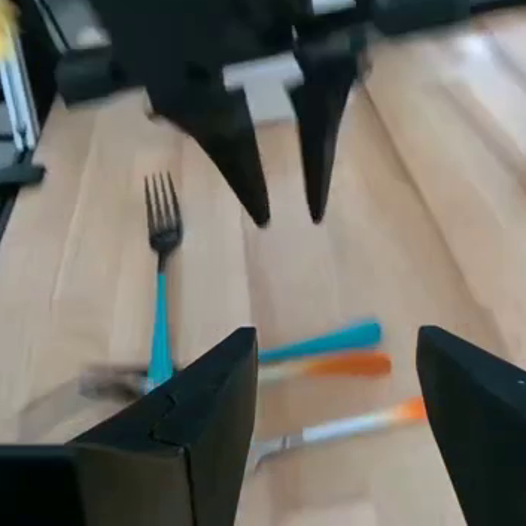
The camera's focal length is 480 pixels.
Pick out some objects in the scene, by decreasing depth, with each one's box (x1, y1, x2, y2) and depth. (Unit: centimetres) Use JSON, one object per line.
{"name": "blue handled fork", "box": [143, 173, 183, 392], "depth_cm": 38.3}
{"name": "blue handled utensil", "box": [259, 319, 381, 364], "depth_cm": 28.4}
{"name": "orange handled utensil", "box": [259, 352, 392, 384], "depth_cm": 27.3}

